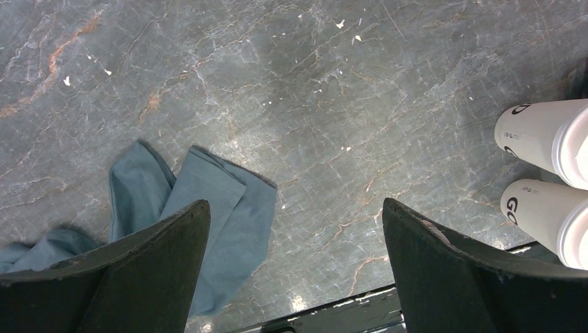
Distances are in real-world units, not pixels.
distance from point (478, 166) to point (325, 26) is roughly 26.4 cm
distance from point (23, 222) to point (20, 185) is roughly 4.9 cm
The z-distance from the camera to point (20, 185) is 36.3 cm.
